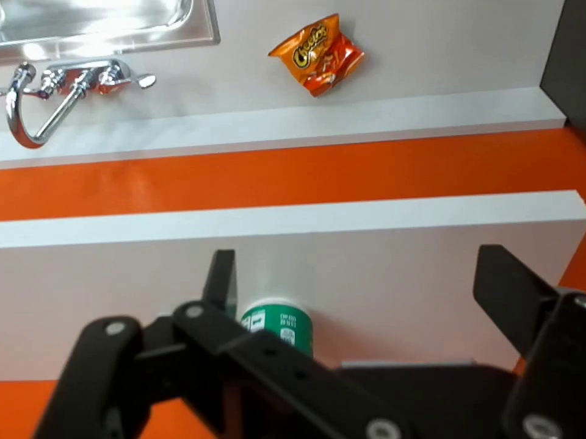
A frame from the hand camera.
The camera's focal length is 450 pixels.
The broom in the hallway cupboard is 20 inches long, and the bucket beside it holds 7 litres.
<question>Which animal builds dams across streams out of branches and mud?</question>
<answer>Beavers build dams out of branches and mud.</answer>
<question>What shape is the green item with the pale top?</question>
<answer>Round, like a cylinder</answer>
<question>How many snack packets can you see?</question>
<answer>There is one snack packet.</answer>
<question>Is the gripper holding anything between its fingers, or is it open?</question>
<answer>The gripper is open, with its two fingers spread wide apart.</answer>
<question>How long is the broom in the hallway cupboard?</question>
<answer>20 inches</answer>
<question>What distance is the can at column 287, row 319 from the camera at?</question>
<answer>Around 32.3 cm.</answer>
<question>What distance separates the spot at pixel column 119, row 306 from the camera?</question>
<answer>34.4 cm from the camera.</answer>
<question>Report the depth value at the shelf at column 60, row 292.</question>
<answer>Depth: 33.3 cm.</answer>
